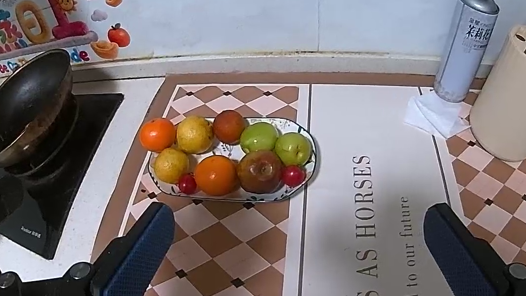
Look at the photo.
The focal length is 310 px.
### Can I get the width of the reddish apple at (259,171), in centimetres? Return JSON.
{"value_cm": 6.0}

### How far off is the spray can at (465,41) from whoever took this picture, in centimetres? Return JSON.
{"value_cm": 46.0}

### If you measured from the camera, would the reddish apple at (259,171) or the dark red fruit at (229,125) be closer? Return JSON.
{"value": "reddish apple"}

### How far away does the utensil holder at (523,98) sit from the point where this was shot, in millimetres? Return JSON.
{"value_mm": 371}

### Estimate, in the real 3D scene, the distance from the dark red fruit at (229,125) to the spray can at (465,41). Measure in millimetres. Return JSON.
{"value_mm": 421}

